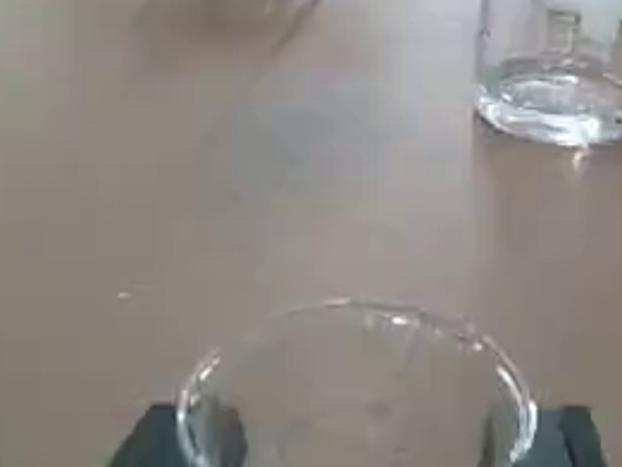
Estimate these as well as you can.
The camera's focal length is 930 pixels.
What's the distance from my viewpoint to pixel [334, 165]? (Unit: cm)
33.2 centimetres.
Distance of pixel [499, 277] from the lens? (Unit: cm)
27.1 centimetres.
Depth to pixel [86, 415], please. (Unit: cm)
22.1 centimetres.
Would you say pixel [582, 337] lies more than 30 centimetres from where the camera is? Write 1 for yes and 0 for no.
0
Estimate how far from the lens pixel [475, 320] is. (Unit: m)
0.252 metres.
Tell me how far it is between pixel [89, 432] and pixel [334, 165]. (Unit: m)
0.146 metres.
